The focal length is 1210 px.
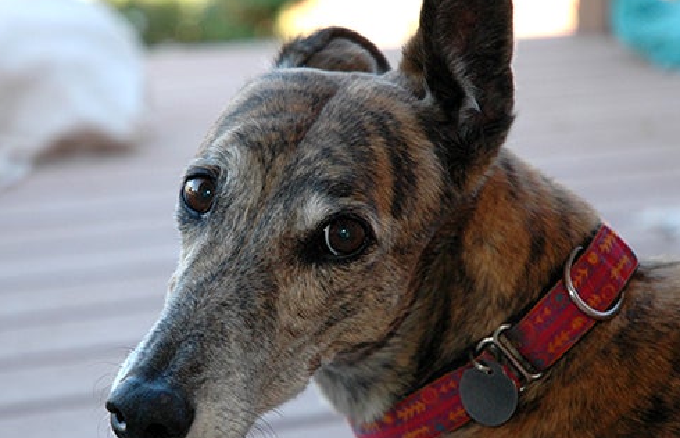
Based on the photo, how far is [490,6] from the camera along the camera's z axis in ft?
5.51

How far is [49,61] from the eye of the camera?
5.15m

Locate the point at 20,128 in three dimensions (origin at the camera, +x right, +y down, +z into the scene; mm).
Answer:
(-1349, -384, 5041)

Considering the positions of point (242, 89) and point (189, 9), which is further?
point (189, 9)

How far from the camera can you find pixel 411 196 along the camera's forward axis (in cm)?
175

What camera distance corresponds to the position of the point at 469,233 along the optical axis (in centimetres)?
177

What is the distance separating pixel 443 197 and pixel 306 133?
0.72 ft

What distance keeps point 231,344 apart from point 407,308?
0.94ft

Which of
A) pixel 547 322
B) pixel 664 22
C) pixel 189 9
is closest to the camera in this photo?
pixel 547 322

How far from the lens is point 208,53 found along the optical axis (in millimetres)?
7111

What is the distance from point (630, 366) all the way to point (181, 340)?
626mm

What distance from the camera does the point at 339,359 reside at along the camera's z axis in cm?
182

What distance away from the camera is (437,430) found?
1.77m

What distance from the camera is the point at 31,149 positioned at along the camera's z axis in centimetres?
500

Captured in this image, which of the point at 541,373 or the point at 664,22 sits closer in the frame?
the point at 541,373

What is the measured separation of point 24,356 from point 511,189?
1901 millimetres

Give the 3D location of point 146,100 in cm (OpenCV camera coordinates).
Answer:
(-89, -55, 553)

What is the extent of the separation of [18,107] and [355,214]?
12.1 ft

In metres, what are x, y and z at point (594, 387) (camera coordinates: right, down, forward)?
(0.36, 0.24, 1.70)

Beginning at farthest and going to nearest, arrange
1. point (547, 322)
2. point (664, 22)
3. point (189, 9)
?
point (189, 9), point (664, 22), point (547, 322)

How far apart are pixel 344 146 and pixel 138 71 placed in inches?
155

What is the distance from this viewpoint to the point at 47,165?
5.06 m

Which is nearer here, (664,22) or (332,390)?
(332,390)
